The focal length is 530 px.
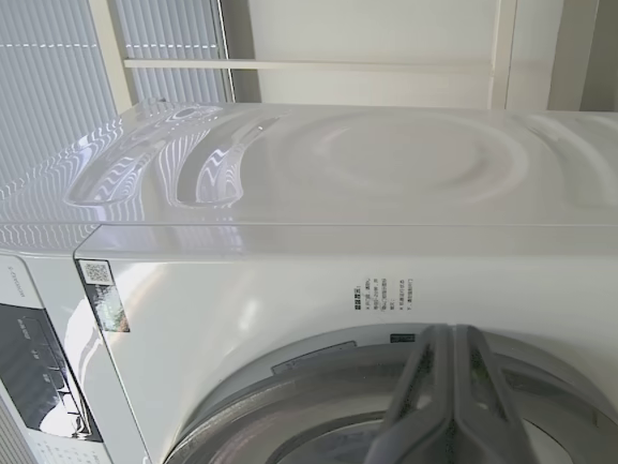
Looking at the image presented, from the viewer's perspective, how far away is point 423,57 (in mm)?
1133

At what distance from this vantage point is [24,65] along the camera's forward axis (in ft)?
4.298

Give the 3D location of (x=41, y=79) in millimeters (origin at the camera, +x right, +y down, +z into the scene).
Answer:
(-574, -333, 1320)

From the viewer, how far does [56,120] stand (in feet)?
4.459

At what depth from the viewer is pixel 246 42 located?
1.180m

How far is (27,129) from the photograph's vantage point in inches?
54.23

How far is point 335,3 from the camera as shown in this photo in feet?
3.641

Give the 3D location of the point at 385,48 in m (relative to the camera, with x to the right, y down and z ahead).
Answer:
(0.164, -0.394, 1.137)

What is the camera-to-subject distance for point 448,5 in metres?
1.079

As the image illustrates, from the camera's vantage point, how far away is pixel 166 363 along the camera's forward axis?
415 millimetres

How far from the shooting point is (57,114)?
135.1cm
